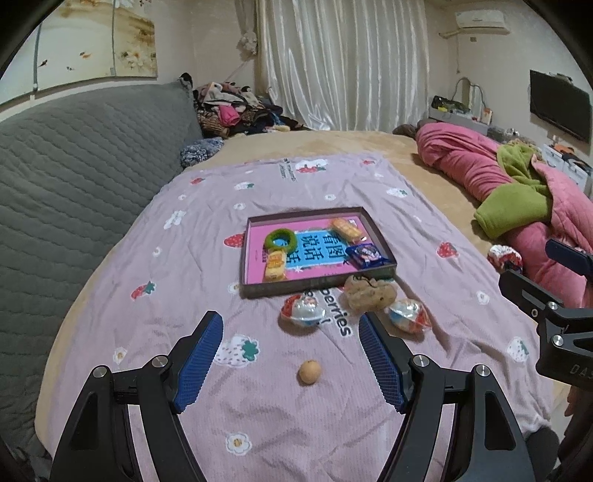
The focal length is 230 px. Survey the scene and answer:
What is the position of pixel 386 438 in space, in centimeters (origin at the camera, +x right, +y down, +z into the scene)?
(11.9, 23.6, 20.3)

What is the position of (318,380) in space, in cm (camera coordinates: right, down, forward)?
(3.6, 17.8, 28.7)

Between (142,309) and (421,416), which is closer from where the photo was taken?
(421,416)

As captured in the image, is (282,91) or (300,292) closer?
(300,292)

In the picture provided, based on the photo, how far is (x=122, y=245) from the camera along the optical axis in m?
0.554

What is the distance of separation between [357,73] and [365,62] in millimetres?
203

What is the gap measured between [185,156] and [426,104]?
309.2cm

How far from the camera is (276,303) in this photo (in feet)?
1.346

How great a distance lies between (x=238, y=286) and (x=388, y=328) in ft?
0.953

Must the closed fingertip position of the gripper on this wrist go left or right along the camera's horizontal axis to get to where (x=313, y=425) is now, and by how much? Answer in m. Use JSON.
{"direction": "right", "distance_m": 0.026}

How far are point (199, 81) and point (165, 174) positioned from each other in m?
1.899

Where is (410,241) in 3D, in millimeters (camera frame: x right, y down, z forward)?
(286, -31, 508)

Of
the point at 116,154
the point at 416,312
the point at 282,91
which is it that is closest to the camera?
the point at 416,312

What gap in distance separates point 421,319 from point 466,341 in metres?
0.108

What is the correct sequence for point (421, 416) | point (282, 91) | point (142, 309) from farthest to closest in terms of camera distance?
point (282, 91)
point (142, 309)
point (421, 416)

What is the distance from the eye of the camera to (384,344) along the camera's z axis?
3.33 inches

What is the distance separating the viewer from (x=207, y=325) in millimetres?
99

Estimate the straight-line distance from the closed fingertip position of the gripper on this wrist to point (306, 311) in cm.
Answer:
21.6

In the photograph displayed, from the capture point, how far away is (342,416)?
9.30 inches

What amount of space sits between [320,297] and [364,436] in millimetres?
257

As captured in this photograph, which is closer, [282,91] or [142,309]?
[142,309]

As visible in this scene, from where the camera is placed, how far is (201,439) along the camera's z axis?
214mm

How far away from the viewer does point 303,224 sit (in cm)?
58.5

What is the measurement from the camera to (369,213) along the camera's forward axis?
1.990ft

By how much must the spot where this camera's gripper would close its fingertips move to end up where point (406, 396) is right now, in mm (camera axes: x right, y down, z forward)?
(39, 14, -71)

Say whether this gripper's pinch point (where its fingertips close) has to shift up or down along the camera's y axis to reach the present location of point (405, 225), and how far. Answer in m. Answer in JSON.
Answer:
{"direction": "up", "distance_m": 0.111}

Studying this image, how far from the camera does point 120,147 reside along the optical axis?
0.648 meters
